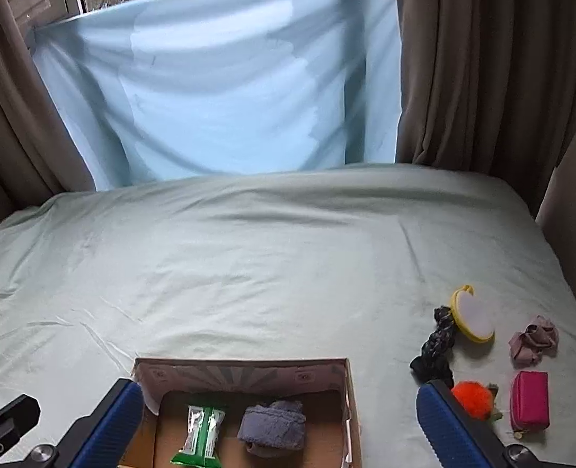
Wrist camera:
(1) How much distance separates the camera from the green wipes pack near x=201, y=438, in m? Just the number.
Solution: 0.377
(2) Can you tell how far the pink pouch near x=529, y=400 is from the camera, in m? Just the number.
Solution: 0.356
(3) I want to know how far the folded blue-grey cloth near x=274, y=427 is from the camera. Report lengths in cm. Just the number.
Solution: 36.0
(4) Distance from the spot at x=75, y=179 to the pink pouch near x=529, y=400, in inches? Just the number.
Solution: 58.4
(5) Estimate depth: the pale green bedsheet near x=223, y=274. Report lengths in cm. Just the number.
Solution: 66.4
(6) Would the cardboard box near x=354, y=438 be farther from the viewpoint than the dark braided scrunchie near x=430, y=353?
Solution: No.
